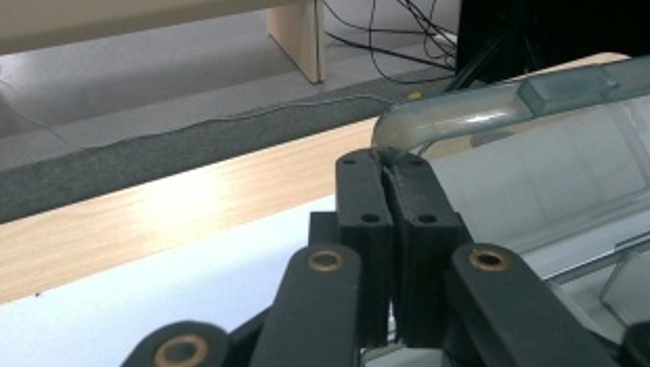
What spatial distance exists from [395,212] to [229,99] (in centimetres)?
168.0

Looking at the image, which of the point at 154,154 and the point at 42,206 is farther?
the point at 154,154

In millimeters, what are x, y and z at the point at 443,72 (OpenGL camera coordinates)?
(481, 450, -1804)

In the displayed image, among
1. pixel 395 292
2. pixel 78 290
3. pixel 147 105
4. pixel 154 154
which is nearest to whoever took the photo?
pixel 395 292

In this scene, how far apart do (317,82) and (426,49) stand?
52.6cm

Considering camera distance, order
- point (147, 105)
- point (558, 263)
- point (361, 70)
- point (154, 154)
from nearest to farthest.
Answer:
point (558, 263)
point (154, 154)
point (147, 105)
point (361, 70)

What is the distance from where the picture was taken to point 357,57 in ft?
6.29

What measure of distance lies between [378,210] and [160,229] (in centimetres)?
27.7

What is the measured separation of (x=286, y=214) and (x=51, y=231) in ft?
0.57

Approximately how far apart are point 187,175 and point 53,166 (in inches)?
49.75

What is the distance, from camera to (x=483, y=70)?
138.9 centimetres

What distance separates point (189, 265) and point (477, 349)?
24.0 cm

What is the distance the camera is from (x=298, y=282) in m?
0.07

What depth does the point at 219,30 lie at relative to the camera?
85.23 inches

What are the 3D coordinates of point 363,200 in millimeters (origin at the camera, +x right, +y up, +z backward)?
(8, -3, -90)

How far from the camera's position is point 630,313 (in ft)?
0.74

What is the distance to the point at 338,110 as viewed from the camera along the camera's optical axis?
5.323ft

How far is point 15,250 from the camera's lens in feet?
1.05

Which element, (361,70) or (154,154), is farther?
(361,70)

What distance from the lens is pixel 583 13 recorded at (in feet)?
3.71

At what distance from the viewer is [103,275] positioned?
0.28 m

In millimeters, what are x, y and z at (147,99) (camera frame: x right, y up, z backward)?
(-660, 315, -1708)
